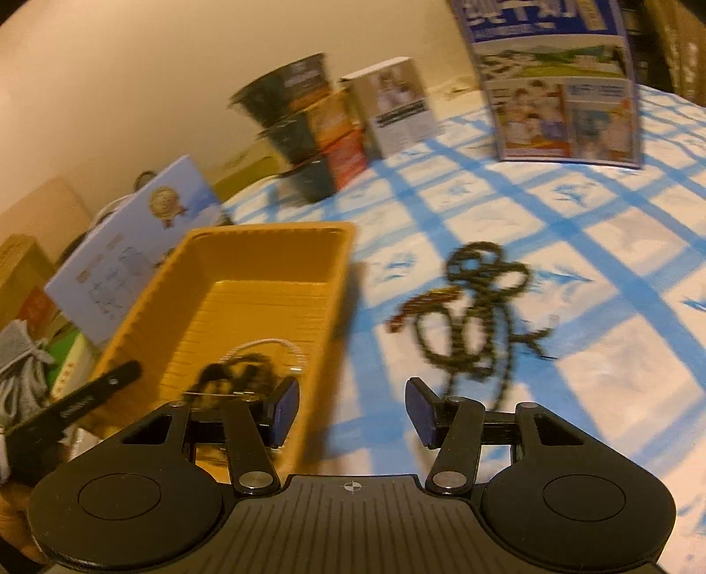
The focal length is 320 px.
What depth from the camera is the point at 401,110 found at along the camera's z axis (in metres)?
0.556

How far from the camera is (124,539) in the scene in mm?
33

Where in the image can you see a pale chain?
(270,341)

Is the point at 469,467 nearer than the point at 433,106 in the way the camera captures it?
Yes

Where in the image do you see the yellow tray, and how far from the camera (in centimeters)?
(247, 282), 39.0 centimeters

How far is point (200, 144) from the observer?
1.045 meters

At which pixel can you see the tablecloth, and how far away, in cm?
(596, 265), 23.0 cm

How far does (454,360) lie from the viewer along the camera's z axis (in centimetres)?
23.5

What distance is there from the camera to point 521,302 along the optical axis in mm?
244

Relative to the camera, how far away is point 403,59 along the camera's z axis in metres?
0.500

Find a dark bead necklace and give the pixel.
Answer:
(477, 318)

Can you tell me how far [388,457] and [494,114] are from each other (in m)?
0.447

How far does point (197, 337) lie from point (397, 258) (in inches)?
9.46

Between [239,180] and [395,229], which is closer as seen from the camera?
[395,229]

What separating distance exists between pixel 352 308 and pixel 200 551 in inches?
11.55

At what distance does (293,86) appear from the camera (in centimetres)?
46.5

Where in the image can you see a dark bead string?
(234, 375)

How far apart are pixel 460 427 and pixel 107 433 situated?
0.304 meters

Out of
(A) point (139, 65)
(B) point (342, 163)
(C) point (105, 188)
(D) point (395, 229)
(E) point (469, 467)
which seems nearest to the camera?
(E) point (469, 467)

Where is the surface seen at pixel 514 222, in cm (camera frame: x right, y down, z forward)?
(17.5, -8.9, 31.8)

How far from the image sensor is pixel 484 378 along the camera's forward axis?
0.699 ft

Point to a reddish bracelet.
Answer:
(419, 304)

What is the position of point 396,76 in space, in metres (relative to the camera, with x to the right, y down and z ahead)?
(0.084, -0.433, 0.513)
